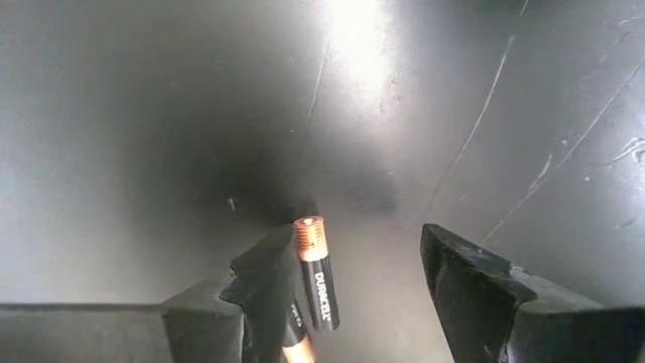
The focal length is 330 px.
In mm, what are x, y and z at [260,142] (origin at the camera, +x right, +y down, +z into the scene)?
(-22, -14, 111)

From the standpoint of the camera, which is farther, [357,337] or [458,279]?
[357,337]

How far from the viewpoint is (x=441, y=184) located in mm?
127

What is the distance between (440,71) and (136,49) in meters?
0.10

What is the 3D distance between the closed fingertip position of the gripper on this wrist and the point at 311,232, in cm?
1.6

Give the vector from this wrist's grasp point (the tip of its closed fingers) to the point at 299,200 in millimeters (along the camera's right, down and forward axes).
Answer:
(-20, -13, 10)

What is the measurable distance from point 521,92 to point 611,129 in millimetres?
47

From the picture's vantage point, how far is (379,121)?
0.381 ft

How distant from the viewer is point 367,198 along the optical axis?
0.12 metres

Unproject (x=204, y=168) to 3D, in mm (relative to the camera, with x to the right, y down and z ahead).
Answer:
(-41, -5, 111)

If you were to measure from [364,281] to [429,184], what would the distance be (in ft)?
0.15

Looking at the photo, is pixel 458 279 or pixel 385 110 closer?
pixel 458 279

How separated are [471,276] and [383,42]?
78 mm

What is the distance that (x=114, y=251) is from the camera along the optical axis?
0.11 m

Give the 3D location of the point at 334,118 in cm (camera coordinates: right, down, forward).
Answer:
(0.3, -2.2, 11.3)

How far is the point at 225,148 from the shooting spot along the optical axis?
11.0cm

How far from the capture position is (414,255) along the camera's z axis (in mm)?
134

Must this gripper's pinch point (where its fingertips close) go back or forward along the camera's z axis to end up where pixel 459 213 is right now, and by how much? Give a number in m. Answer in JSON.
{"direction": "forward", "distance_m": 0.022}

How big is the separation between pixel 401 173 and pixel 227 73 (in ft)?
0.23

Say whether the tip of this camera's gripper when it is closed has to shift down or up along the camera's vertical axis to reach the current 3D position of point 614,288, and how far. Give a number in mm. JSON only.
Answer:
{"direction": "down", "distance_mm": 32}

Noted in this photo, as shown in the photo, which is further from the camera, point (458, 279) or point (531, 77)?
point (531, 77)

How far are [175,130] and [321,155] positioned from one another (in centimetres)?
4.9

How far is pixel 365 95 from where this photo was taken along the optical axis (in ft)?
0.37

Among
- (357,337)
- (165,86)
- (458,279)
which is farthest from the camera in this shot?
(357,337)

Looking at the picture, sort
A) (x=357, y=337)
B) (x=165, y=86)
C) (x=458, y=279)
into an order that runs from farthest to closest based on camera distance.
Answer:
(x=357, y=337) > (x=165, y=86) > (x=458, y=279)

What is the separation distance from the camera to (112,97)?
10.1cm

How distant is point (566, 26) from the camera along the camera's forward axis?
119 mm
